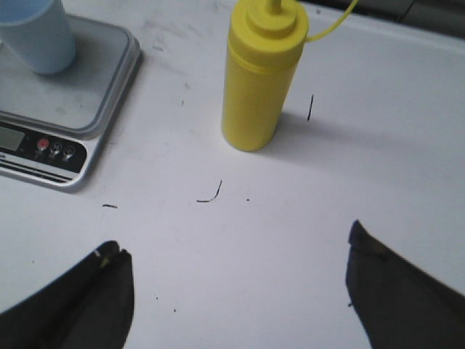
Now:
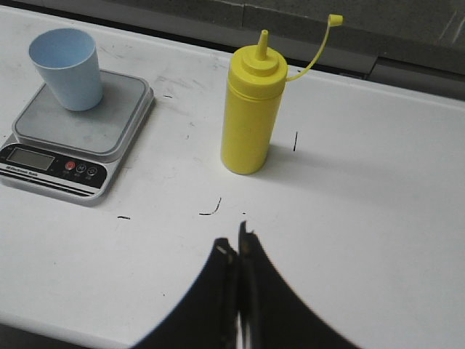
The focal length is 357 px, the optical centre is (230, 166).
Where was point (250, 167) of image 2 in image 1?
[256, 144]
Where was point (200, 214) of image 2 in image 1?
[197, 201]
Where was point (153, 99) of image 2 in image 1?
[140, 54]
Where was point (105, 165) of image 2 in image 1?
[84, 143]
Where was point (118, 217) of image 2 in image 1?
[103, 205]
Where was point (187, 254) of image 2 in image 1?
[183, 249]
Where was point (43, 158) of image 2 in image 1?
[11, 134]
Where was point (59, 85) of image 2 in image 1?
[17, 46]
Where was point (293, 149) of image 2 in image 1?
[307, 118]
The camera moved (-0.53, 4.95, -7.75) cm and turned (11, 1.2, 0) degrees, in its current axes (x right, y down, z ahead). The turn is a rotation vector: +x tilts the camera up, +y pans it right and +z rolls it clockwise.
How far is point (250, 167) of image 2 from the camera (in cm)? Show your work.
Match in image 1: (256, 144)
Lens distortion: small
Corrected for the turn = (256, 144) rotated by (-11, -1.2, 0) degrees = (249, 213)
Shift in y = 213 - 167 = 46 px
Pixels from centre = 213 - 166 = 47 px
Depth = (focal length * move down - pixels from centre * move ahead) / shift = (357 * 4.95 - 47 * (-7.75)) / 46 = (1767.15 - (-364.25)) / 46 = 2131.4 / 46 = 46.3 cm
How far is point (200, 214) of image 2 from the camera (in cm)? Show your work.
Match in image 1: (197, 201)
Lens distortion: small
Corrected for the turn = (197, 201) rotated by (-11, -1.2, 0) degrees = (188, 273)
Shift in y = 273 - 214 = 59 px
Pixels from centre = 273 - 166 = 107 px
Depth = (focal length * move down - pixels from centre * move ahead) / shift = (357 * 4.95 - 107 * (-7.75)) / 59 = (1767.15 - (-829.25)) / 59 = 2596.4 / 59 = 44.0 cm
